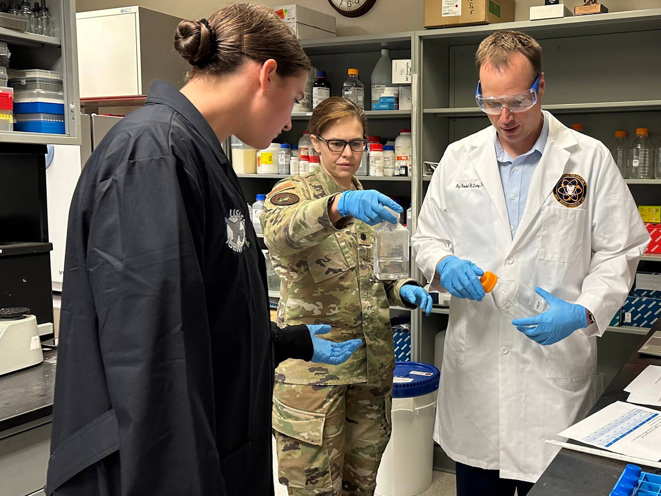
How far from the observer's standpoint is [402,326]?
332cm

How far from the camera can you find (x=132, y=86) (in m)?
3.36

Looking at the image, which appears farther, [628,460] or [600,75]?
[600,75]

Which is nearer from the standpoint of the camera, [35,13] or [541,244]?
[541,244]

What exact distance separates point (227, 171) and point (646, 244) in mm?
1365

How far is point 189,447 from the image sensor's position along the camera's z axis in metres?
0.90

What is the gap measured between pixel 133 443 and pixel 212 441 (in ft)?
0.40

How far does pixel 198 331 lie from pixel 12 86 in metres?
1.78

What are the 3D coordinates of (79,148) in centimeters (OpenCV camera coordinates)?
(-137, -54, 339)

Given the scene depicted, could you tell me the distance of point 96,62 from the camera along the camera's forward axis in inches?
136

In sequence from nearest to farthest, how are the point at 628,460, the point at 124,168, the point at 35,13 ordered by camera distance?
the point at 124,168 < the point at 628,460 < the point at 35,13

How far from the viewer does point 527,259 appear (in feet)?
6.06

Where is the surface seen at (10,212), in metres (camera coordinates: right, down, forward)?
(-1.13, -0.12, 2.20)

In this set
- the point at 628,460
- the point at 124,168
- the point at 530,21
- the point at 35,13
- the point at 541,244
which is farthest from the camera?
the point at 530,21

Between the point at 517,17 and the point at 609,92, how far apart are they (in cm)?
65

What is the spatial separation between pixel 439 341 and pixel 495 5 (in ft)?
5.51

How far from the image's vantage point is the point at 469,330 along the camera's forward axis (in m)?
1.95

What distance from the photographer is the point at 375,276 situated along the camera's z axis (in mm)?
2035

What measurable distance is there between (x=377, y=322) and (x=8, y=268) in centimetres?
126

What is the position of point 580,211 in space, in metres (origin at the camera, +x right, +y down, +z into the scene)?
(0.73, -0.11, 1.82)

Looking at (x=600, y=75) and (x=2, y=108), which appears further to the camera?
(x=600, y=75)

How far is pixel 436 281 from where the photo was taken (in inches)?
80.0

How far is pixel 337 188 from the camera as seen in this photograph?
208 cm
